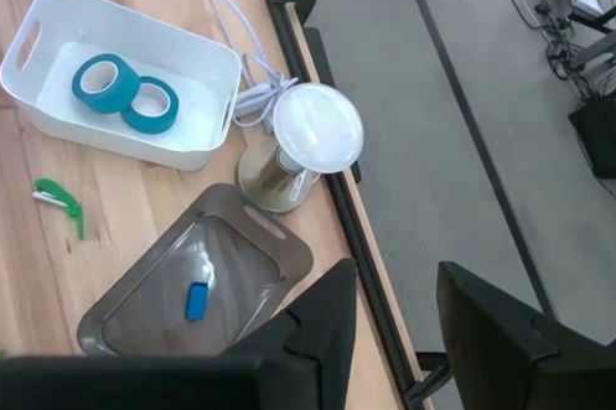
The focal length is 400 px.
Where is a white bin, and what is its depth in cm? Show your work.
Location: (91, 26)
Endpoints: (95, 146), (146, 17)
Size in pixels = sqrt((146 - 95)**2 + (146 - 17)**2) = 139 px
Actual size ~ 15.0 cm
Depth = focal length * actual size / size in pixels = 400 * 15.0 / 139 = 43.2 cm
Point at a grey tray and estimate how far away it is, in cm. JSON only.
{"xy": [226, 248], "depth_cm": 47.7}
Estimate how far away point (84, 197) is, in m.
0.42
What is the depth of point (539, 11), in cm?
294.6
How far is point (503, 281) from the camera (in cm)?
193.4
